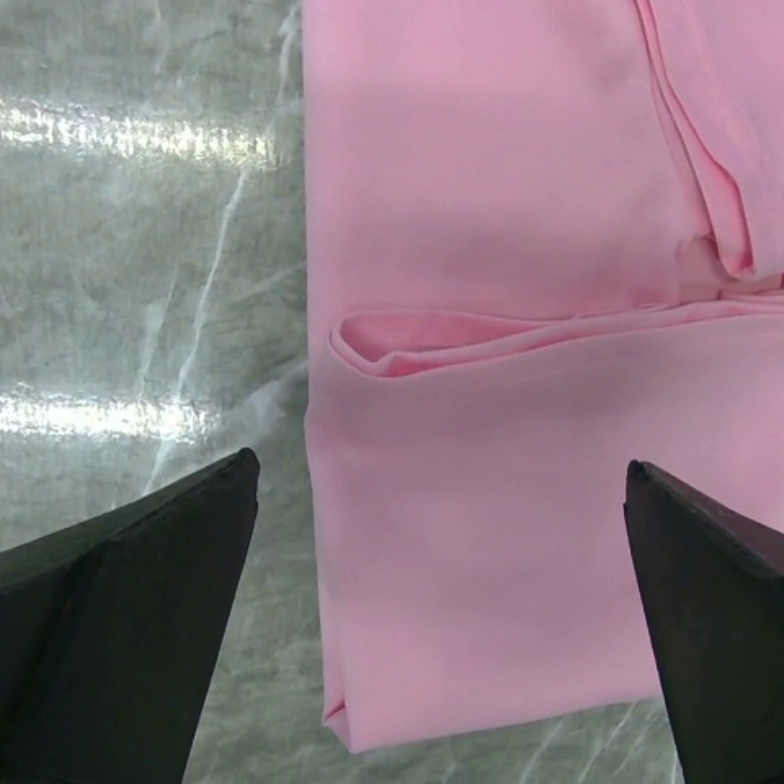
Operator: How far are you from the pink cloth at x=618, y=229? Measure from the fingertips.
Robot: 0.125 m away.
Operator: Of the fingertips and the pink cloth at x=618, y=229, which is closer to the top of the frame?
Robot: The pink cloth at x=618, y=229 is nearer the top of the frame than the fingertips.
